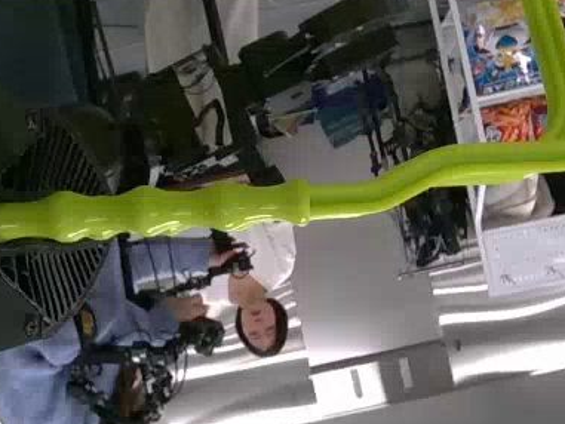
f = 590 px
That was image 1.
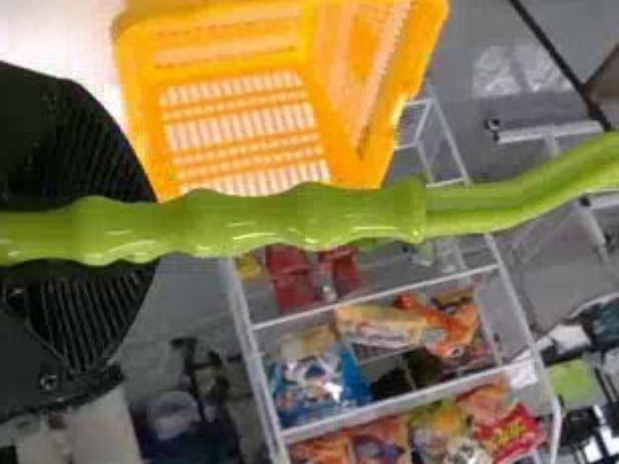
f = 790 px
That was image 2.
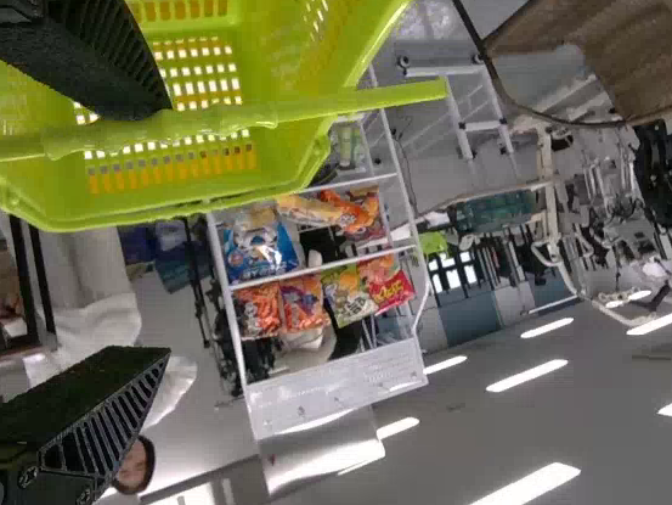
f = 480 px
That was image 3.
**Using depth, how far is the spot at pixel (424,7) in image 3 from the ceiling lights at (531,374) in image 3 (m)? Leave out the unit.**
5.52

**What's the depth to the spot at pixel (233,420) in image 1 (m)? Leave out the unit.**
3.89

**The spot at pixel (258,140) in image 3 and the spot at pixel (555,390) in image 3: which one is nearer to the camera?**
spot at pixel (258,140) in image 3

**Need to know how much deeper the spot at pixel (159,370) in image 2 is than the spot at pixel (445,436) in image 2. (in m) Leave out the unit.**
2.02

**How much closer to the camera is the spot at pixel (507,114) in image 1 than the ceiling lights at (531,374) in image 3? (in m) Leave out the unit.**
4.67

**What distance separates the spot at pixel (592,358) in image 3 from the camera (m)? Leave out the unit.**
6.27

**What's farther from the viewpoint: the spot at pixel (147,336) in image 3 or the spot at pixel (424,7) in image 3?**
spot at pixel (147,336) in image 3

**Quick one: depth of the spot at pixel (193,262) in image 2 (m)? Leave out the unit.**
3.14

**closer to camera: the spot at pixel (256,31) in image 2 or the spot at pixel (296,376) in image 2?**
spot at pixel (256,31) in image 2

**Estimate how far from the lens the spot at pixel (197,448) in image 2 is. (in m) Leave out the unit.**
4.46

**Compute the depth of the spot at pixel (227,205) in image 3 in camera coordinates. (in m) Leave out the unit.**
0.51

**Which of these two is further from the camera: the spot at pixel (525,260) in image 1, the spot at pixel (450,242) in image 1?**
spot at pixel (450,242) in image 1

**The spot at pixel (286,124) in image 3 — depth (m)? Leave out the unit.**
0.48

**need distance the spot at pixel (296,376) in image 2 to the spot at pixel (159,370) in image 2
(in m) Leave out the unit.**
2.18

